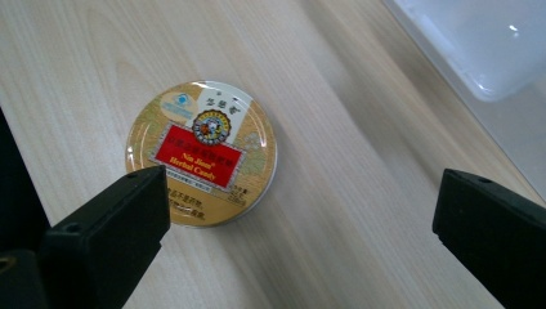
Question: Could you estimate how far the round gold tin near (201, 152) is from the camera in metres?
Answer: Approx. 0.130 meters.

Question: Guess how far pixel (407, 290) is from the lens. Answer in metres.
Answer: Approx. 0.137 meters.

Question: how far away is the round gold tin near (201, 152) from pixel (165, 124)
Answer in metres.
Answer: Approx. 0.023 meters.

